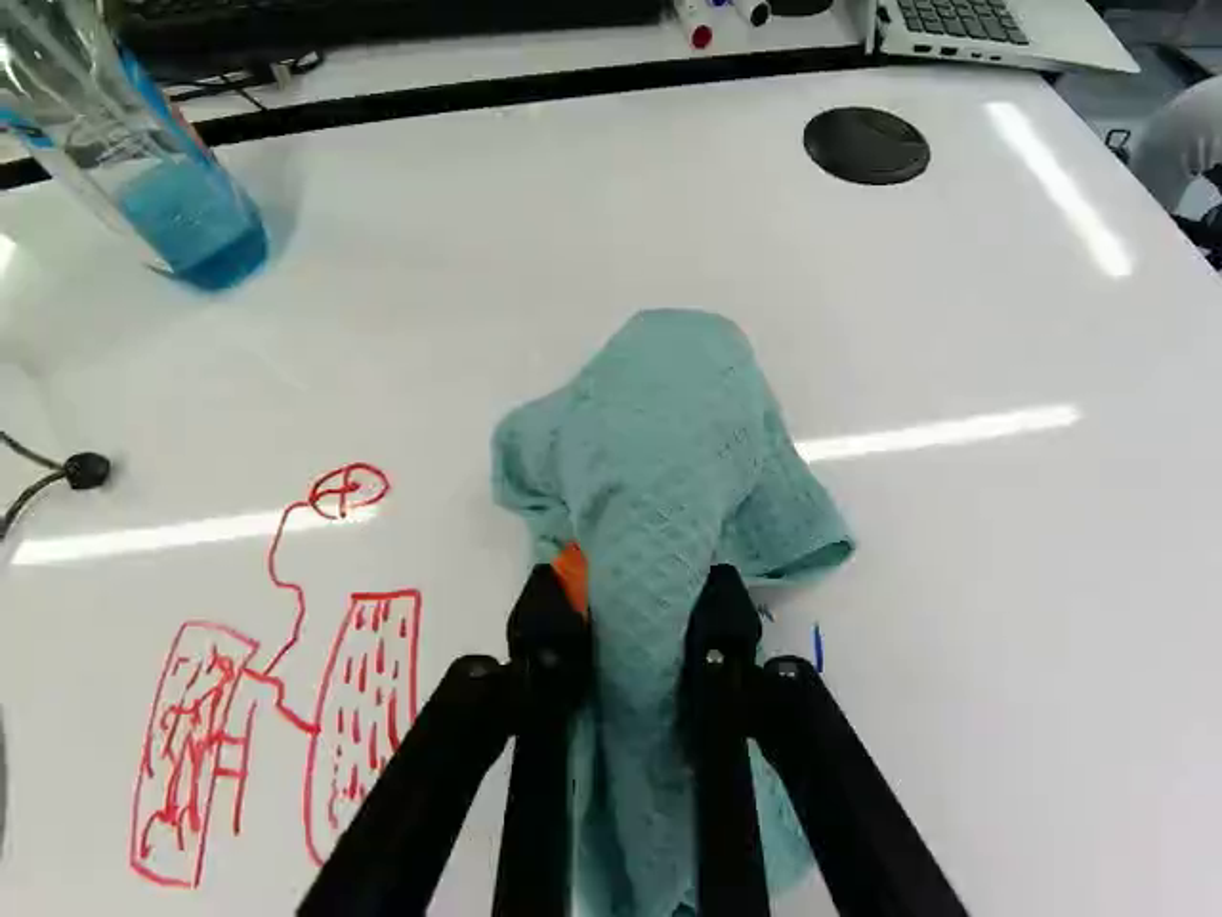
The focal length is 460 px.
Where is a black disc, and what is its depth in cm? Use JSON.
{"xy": [865, 144], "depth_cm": 32.5}
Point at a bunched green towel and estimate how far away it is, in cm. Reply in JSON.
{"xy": [669, 432], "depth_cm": 13.2}
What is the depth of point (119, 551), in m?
0.211
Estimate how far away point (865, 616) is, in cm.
19.9
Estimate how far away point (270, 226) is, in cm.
29.9
